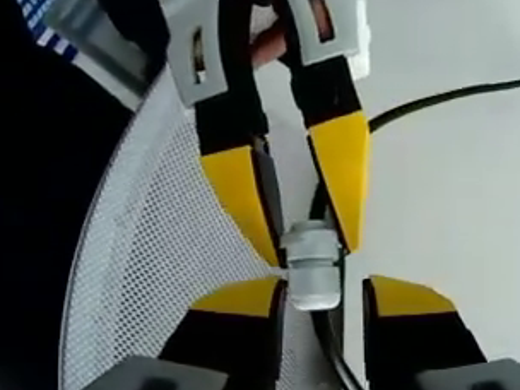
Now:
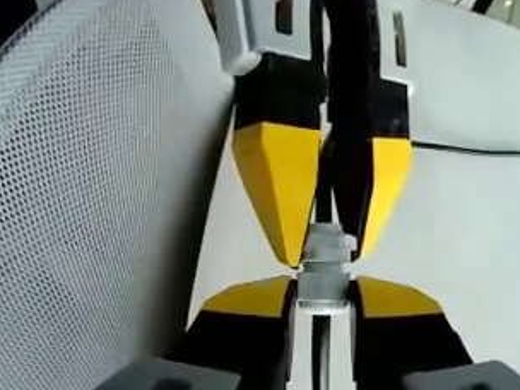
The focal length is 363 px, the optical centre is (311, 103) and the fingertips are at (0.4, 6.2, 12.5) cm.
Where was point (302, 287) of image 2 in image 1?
[292, 285]
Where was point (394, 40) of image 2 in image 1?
[313, 20]
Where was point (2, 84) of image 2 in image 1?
[117, 189]
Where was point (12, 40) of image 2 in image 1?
[114, 155]
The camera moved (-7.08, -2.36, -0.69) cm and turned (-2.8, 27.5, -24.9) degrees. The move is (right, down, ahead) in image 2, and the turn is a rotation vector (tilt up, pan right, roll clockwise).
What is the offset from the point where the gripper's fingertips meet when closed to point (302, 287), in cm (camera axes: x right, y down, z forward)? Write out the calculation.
In image 1: (292, 285)
Lens distortion: large, but it mostly cancels out here
Corrected for the turn = (292, 285) rotated by (2.8, -27.5, 24.9) degrees = (13, 228)
Parallax in x = 13 − 302 = -289 px
Pixels from centre = 13 − 311 = -298 px
Depth = (focal length × move right − pixels from centre × move ahead) / parallax = (363 × (-7.08) − (-298) × (-0.69)) / (-289) = (-2570.04 − 205.62) / (-289) = -2775.66 / (-289) = 9.6 cm
Right of the camera ≈ -0.3 cm
Down from the camera ≈ 5.4 cm
From the fingertips = (right, down, depth) − fingertips = (-0.3, 5.4, 9.6) − (0.4, 6.2, 12.5) = (-0.7, -0.8, -2.9) cm
If I closed now, would that point be between the fingertips? maybe
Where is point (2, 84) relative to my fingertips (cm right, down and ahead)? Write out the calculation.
In image 1: (117, 189)
Lens distortion: too large to triangulate
Depth ≈ 14.2 cm
Right of the camera ≈ -16.6 cm
Down from the camera ≈ -1.0 cm
From the fingertips = (right, down, depth) − fingertips = (-16.6, -1.0, 14.2) − (0.4, 6.2, 12.5) = (-17.0, -7.2, 1.7) cm
If I closed now, would that point be between the fingertips? no
